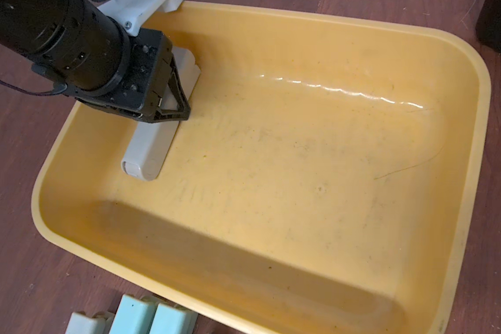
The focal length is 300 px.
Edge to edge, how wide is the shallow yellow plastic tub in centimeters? Best guess: 24.9 centimetres.
